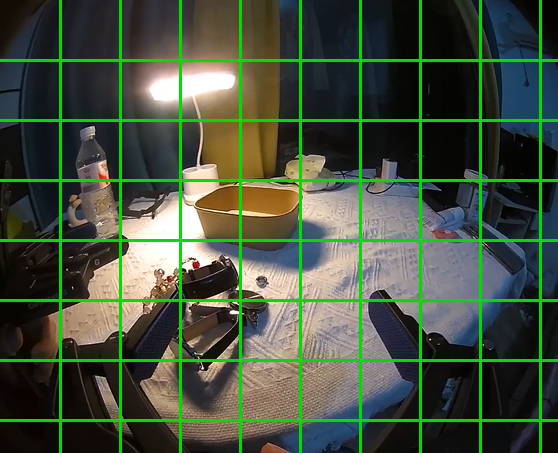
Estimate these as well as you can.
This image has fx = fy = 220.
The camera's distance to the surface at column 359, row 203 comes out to 17 inches.
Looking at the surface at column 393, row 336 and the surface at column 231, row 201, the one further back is the surface at column 231, row 201.
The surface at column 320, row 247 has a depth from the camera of 12 inches.
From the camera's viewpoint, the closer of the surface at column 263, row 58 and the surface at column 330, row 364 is the surface at column 330, row 364.
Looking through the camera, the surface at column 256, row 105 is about 19 inches away.
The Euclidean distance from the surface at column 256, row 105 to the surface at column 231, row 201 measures 11 inches.
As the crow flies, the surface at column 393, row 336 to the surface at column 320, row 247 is 9 inches.
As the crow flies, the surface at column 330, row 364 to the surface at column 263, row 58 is 24 inches.
